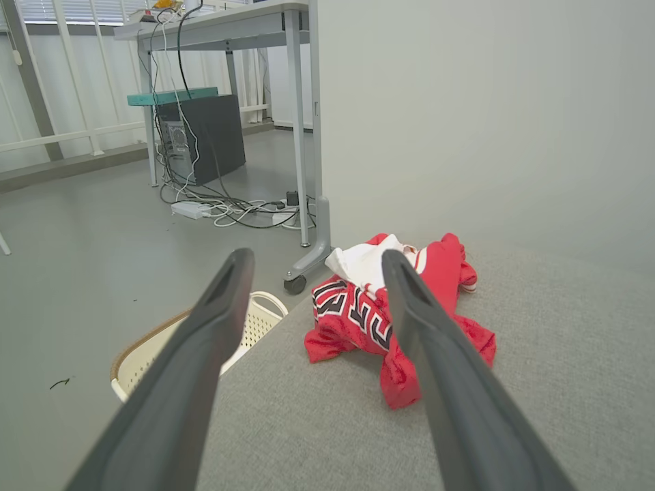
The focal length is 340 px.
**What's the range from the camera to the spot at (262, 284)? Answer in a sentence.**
Along the camera's viewing axis, the spot at (262, 284) is 1.037 m out.

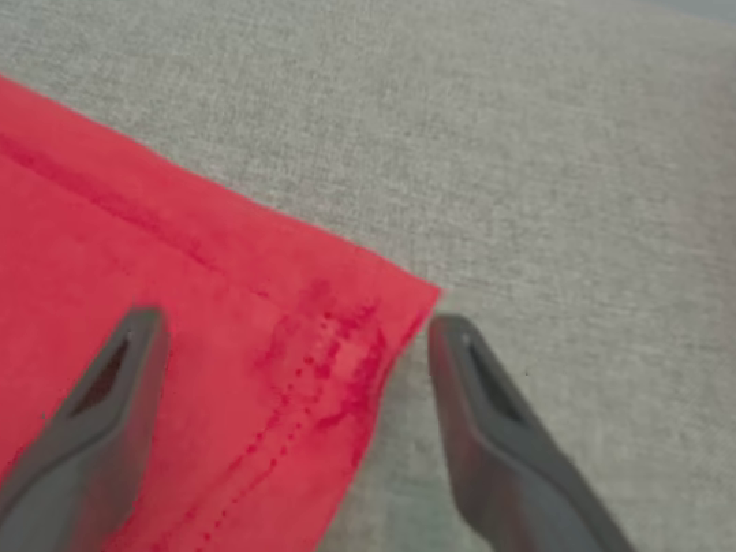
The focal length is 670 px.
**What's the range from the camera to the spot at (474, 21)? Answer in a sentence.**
Along the camera's viewing axis, the spot at (474, 21) is 0.198 m out.

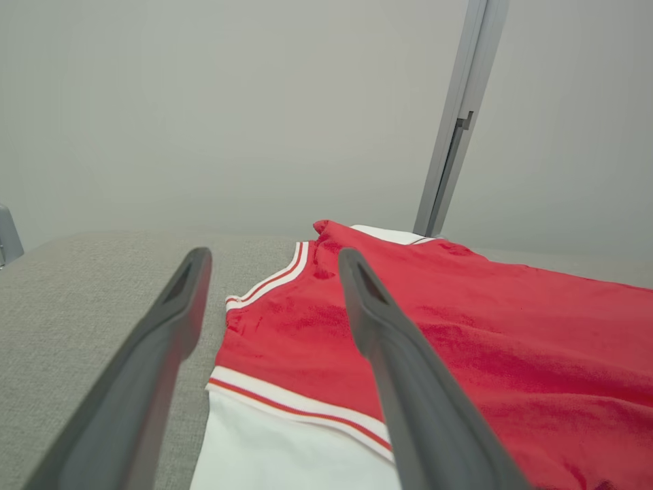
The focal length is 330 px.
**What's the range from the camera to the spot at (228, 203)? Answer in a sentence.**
Along the camera's viewing axis, the spot at (228, 203) is 0.701 m out.

